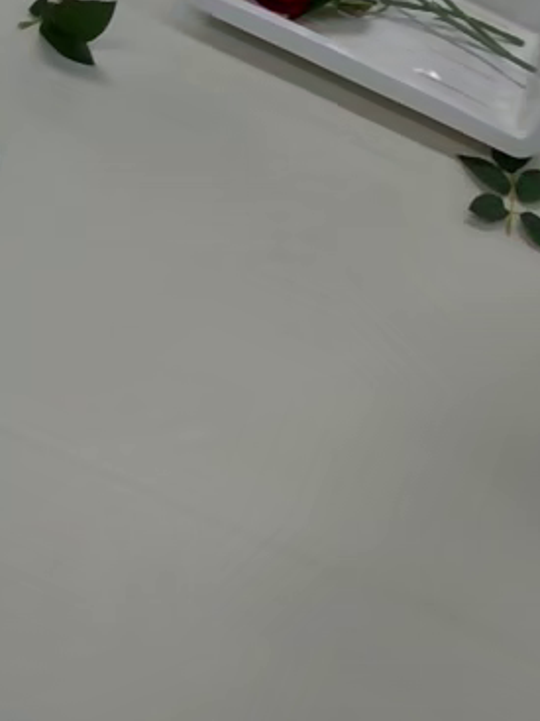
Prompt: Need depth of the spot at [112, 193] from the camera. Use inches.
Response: ~23.5 inches

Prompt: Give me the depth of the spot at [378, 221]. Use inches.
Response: ~25.7 inches

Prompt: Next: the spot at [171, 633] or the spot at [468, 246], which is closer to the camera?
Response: The spot at [171, 633]

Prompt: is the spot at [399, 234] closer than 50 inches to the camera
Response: Yep

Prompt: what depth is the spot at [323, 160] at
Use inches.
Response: ~26.6 inches

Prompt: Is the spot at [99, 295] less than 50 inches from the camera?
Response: Yep

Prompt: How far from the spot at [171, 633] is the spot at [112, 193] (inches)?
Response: ~13.1 inches

